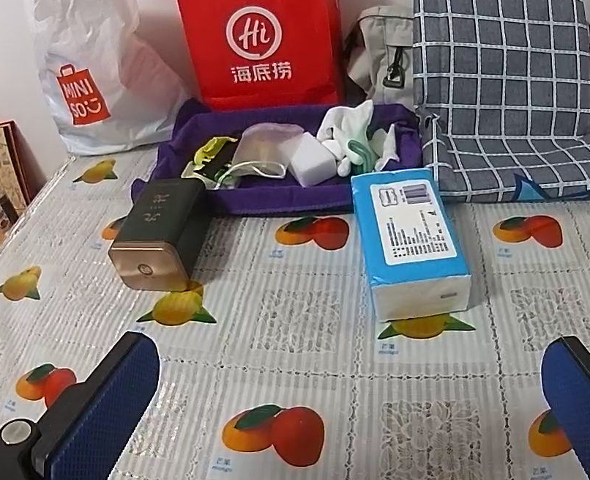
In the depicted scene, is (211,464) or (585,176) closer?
(211,464)

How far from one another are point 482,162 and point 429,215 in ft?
0.560

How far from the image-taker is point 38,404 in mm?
382

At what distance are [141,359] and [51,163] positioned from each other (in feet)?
3.459

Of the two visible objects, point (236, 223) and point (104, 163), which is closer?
point (236, 223)

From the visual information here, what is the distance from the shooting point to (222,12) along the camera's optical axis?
0.598 metres

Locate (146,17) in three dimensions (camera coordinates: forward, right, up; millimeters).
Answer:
(725, -285, 397)

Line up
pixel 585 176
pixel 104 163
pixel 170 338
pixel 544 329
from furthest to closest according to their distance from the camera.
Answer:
pixel 104 163 → pixel 585 176 → pixel 170 338 → pixel 544 329

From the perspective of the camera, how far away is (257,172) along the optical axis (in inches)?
21.99

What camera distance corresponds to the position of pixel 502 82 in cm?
54.4

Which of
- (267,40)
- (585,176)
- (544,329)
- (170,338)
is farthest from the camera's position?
(267,40)

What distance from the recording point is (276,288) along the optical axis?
1.512 feet

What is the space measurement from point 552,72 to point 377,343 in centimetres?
45.7

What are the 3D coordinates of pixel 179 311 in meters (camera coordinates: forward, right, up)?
(0.456, -0.121, -0.074)

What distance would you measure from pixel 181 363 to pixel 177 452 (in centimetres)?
8.9

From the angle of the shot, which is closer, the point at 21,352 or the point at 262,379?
the point at 262,379

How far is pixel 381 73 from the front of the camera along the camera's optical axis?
2.092ft

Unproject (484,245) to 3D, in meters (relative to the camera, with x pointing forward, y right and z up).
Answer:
(0.453, 0.201, -0.007)

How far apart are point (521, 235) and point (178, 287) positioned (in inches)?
14.84

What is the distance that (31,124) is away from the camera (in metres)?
0.908

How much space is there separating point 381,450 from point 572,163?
0.424 metres

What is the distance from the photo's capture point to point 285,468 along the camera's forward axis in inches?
12.55

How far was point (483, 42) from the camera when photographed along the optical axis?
0.530 m
